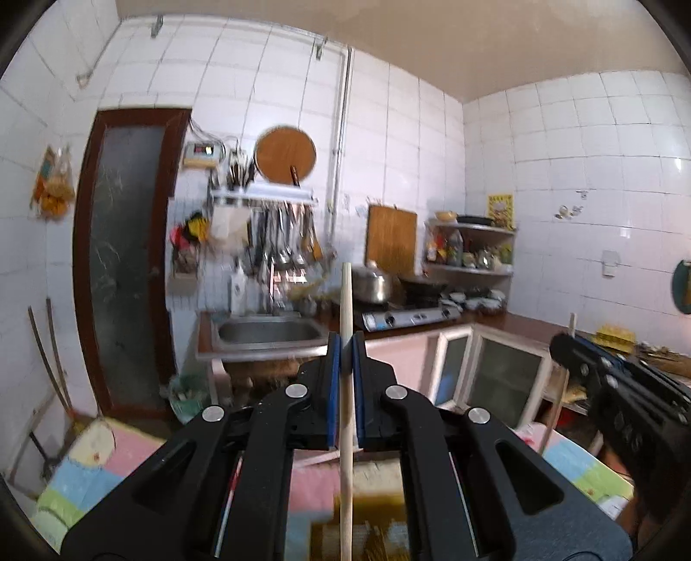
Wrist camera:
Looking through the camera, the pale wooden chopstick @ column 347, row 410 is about 10.2 centimeters away.
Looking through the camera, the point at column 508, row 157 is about 178.9 centimeters away.
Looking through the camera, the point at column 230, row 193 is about 121.2 centimeters away.
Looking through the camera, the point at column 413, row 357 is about 137.9 centimeters away.
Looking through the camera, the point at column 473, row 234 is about 191.0 centimeters away.
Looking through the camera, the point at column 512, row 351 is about 127.1 centimeters away.
